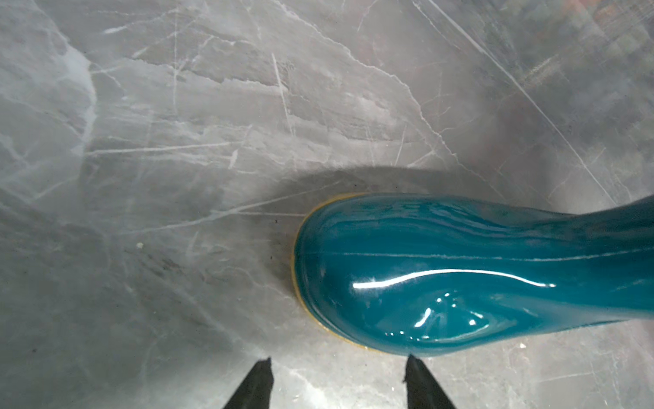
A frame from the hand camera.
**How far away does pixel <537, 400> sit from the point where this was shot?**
0.196 metres

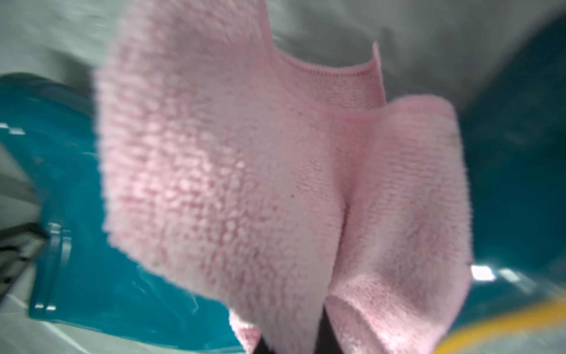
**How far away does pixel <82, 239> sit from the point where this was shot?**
0.135 metres

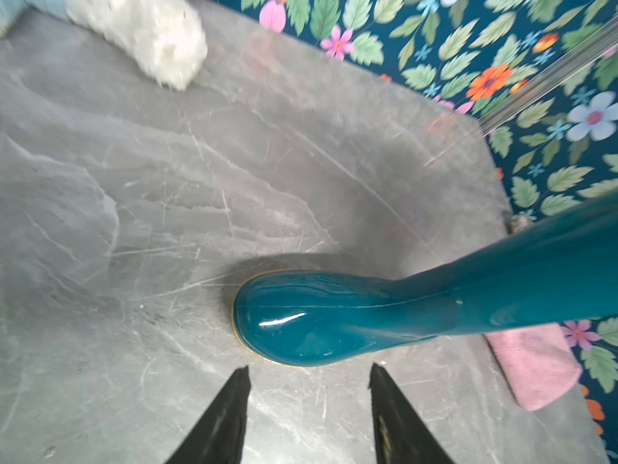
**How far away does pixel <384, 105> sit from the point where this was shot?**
0.480 metres

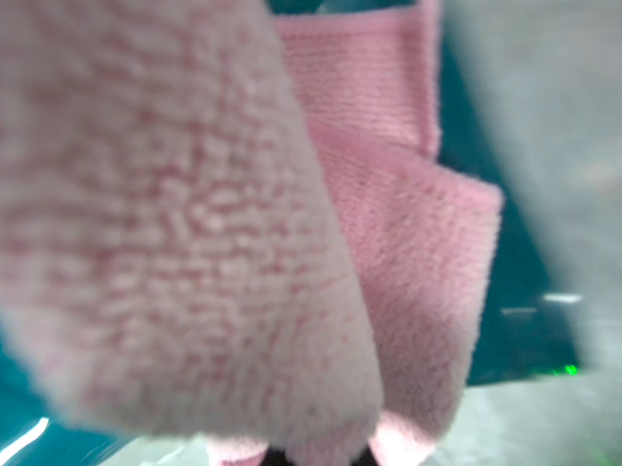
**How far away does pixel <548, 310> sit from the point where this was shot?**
0.091 metres

